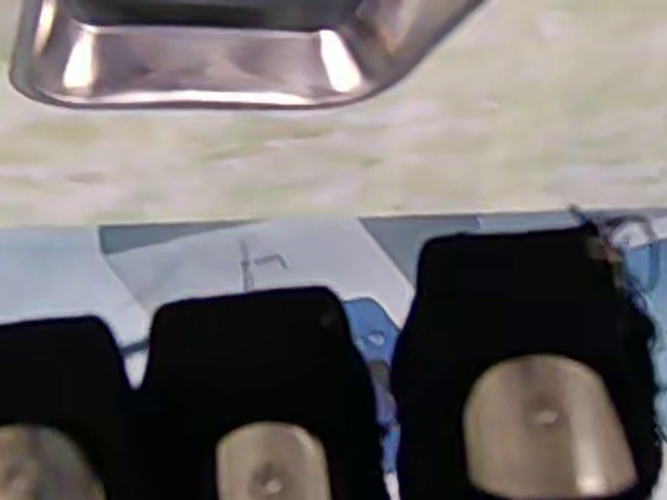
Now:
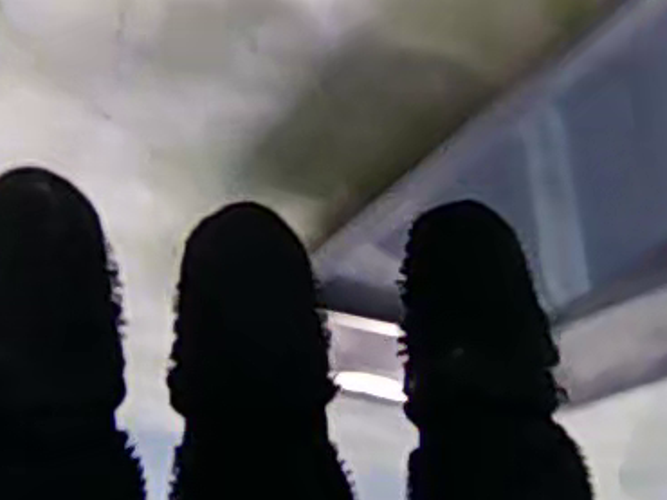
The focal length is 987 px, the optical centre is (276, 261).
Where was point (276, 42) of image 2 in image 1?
out of view
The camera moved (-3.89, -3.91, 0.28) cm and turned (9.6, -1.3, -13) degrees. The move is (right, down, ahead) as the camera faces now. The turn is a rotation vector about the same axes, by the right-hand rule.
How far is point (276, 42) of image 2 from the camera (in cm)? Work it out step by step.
Same point in image 1: out of view, so can't triangulate
Depth by eye ≈ 17.3 cm
